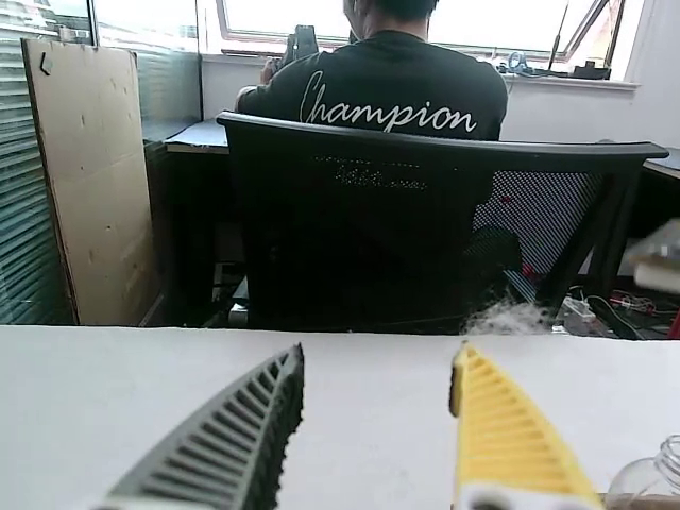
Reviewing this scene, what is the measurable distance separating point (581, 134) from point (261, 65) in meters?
1.343

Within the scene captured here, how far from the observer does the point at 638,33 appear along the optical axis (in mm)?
1891

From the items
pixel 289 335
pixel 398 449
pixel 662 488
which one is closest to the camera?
pixel 662 488

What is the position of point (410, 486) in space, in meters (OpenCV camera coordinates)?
(0.044, 0.145, 0.303)

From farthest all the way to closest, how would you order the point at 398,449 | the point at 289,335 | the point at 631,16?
the point at 631,16 > the point at 289,335 > the point at 398,449

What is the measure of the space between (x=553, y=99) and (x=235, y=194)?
5.867 ft

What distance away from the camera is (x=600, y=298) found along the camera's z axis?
80.23 inches

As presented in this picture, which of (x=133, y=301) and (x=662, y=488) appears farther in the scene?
(x=133, y=301)

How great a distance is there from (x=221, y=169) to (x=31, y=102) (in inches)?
41.53

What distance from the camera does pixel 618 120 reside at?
2.014m

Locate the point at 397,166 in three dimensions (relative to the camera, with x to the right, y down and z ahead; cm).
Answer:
(5.9, -9.3, 49.3)

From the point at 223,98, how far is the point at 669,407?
5.915 feet

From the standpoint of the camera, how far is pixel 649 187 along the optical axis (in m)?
2.060

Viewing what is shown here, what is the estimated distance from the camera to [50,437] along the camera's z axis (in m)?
0.323

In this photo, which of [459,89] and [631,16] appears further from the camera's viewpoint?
[631,16]

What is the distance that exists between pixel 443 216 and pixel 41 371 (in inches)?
16.42

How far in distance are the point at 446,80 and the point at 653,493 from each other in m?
0.676

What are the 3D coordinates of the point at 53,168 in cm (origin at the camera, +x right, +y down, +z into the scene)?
(-51.7, -15.8, 86.5)

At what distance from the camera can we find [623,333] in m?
1.882

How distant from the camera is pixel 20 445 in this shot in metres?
0.314

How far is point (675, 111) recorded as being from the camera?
6.610 ft

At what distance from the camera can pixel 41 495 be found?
0.922ft
